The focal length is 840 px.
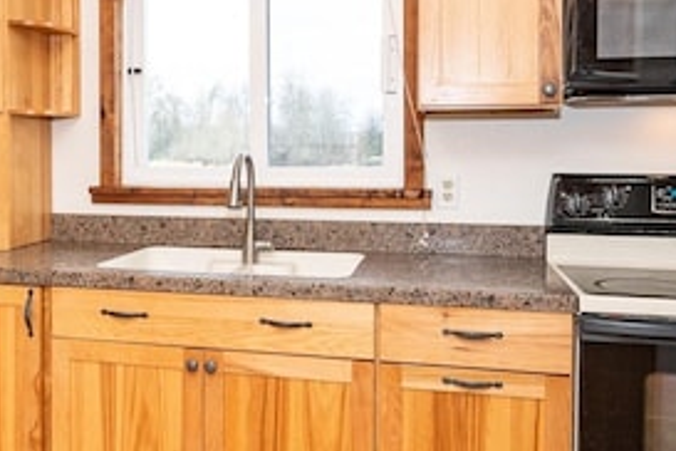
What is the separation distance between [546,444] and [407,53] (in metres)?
1.24

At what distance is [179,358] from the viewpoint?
2253 millimetres

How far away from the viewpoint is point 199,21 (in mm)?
2866

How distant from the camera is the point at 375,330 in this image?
2189 millimetres

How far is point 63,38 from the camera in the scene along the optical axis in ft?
9.33

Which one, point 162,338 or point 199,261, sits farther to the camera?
point 199,261

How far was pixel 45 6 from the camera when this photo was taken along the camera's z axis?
2821mm

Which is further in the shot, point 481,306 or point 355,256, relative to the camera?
point 355,256

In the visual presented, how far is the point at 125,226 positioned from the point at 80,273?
0.64 metres

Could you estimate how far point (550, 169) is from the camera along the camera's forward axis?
8.80 ft

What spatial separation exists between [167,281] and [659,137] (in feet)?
4.85

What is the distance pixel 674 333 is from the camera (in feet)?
6.70

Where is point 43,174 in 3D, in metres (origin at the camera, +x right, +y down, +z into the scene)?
(-1.05, -0.18, 2.87)

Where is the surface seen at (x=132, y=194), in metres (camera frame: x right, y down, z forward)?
(-0.72, -0.11, 2.86)

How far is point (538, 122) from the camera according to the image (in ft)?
8.78

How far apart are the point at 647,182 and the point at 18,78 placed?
193 cm

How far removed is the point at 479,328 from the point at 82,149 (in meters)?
1.54

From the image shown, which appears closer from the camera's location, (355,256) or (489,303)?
(489,303)

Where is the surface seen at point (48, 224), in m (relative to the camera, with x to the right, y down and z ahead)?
(-1.04, 0.00, 2.91)

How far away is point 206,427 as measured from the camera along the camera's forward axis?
2269 millimetres

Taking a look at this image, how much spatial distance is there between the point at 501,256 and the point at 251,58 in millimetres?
1028
